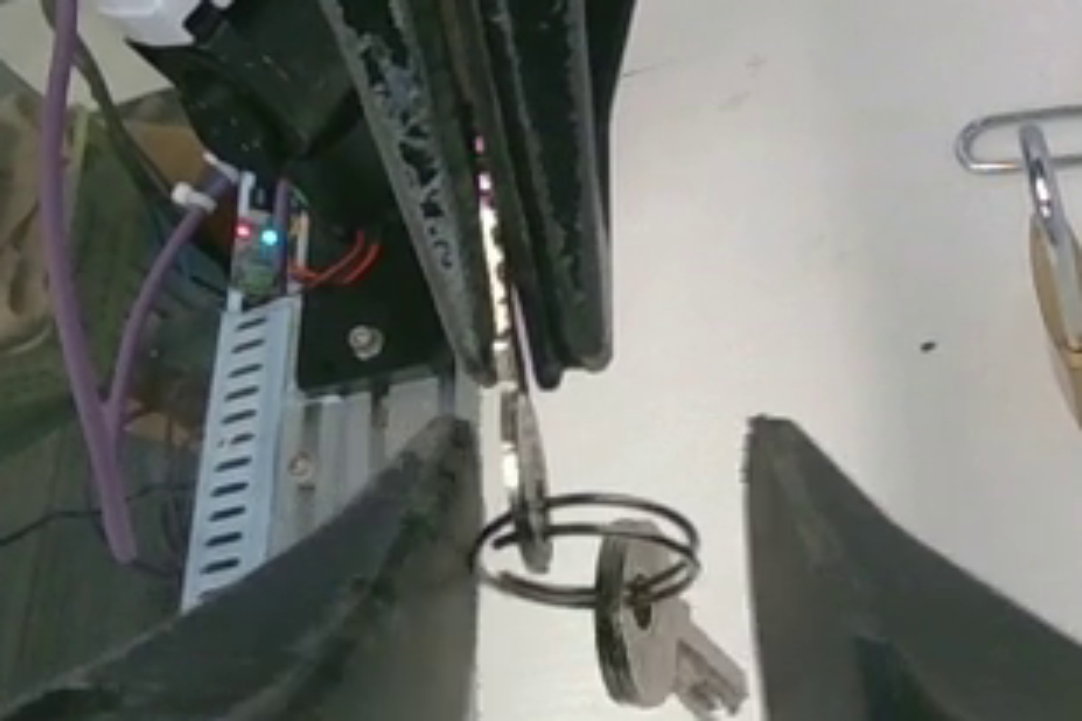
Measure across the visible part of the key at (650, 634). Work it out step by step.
Actual span ≈ 1.1 cm
Edges: (604, 664), (687, 612)
Span in the image = √((687 - 604)² + (664 - 612)²) = 98 px
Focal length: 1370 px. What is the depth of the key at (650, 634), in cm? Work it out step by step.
Distance from the camera = focal length · actual span / span in the image = 1370 · 1.1 / 98 = 15.4 cm
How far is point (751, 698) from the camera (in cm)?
43.0
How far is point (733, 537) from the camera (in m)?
0.46
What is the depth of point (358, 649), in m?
0.08
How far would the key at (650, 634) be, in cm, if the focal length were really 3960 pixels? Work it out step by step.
Distance from the camera = focal length · actual span / span in the image = 3960 · 1.1 / 98 = 44.4 cm
